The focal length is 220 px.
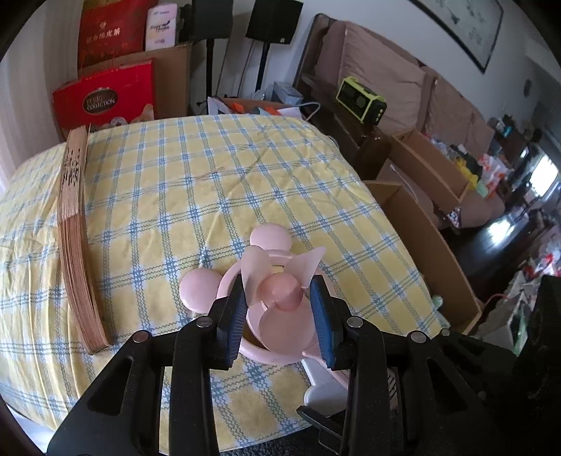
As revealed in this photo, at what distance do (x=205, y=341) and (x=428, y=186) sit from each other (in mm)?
848

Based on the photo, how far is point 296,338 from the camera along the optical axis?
126mm

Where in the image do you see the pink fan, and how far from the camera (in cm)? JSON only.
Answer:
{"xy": [270, 291], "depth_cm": 11.4}

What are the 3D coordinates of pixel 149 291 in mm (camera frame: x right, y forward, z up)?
(-94, 133, -48)

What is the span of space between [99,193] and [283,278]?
21.4 centimetres

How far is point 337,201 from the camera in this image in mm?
235

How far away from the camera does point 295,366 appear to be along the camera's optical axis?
0.122 meters

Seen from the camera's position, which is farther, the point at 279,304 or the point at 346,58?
the point at 346,58

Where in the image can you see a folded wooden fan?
[75,242]

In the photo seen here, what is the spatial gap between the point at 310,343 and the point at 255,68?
1.072m

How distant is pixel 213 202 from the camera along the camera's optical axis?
0.646 feet

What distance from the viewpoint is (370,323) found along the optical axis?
0.076 m

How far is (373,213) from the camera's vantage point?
0.232 metres

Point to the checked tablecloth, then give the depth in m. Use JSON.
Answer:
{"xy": [217, 175], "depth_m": 0.221}

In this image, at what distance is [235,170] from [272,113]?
553mm

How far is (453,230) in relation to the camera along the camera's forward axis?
2.259 feet

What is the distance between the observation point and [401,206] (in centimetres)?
49.1

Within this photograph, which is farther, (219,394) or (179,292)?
(179,292)

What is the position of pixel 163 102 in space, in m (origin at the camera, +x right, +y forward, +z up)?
(-0.362, 0.527, 0.387)

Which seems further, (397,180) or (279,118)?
(397,180)
